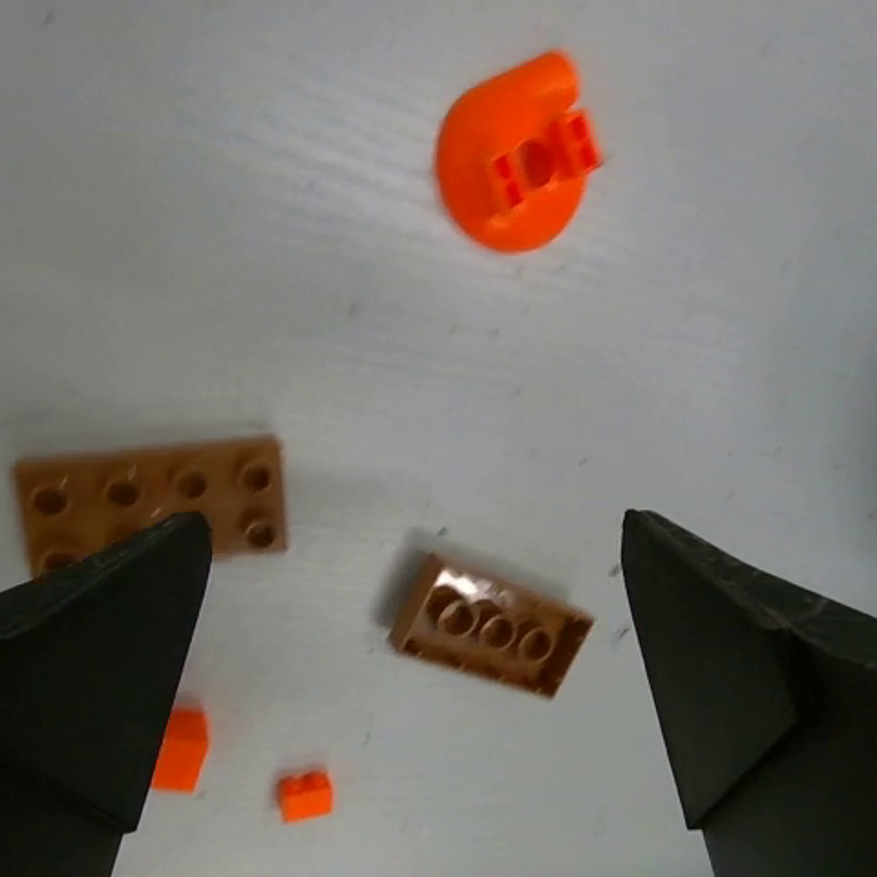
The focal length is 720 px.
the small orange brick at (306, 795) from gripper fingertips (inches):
4.8
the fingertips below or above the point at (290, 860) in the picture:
above
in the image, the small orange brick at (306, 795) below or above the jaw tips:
below
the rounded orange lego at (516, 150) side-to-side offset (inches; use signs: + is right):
+1.0
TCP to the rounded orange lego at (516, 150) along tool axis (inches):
3.8
